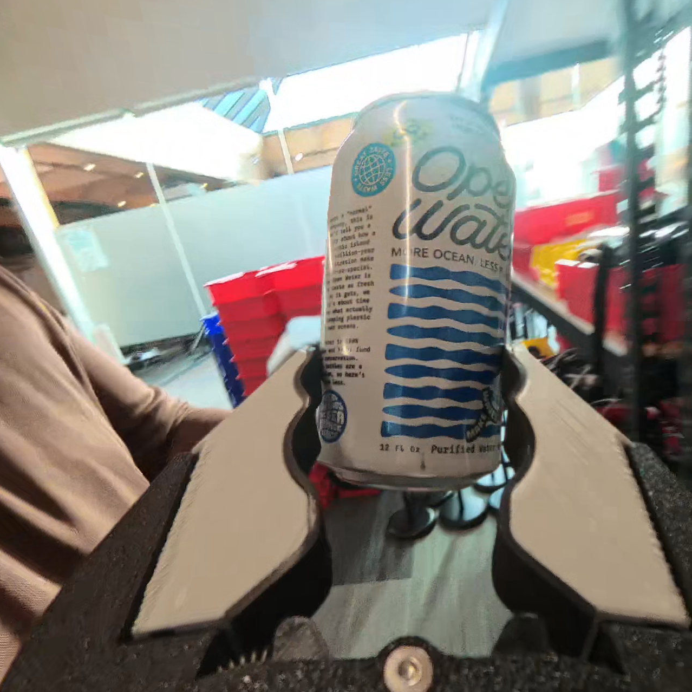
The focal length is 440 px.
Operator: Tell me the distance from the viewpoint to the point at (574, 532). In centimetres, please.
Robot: approx. 6.5 centimetres
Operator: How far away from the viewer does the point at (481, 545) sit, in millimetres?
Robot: approx. 1787 millimetres
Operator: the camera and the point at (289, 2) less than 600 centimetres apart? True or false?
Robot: true
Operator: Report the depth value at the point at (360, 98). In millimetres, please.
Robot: approx. 3277 millimetres
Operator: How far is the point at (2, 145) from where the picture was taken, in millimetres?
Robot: approx. 3521 millimetres
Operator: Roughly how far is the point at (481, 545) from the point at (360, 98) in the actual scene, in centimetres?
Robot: approx. 302.2 centimetres
